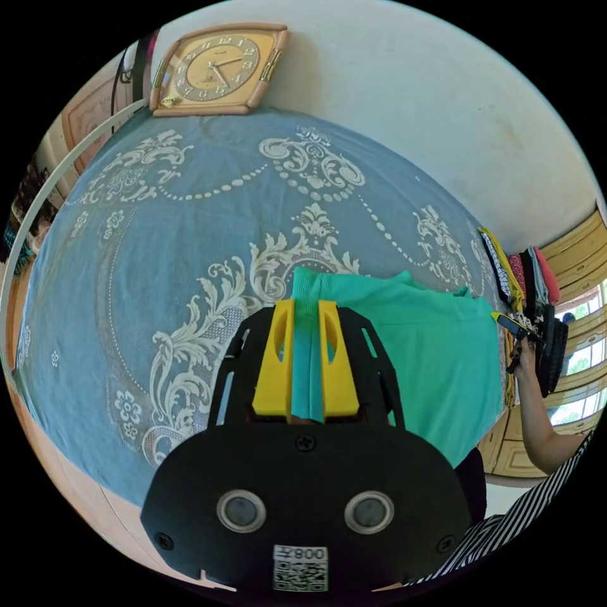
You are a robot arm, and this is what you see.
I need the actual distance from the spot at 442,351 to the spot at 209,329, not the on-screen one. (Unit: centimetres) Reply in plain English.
The straight-line distance between the spot at 442,351 and the spot at 209,329 is 43.9 cm.
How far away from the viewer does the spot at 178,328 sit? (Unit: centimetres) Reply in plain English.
The spot at 178,328 is at a depth of 19.5 cm.
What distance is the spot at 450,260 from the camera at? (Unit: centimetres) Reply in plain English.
In this image, the depth of the spot at 450,260 is roughly 45.4 cm.
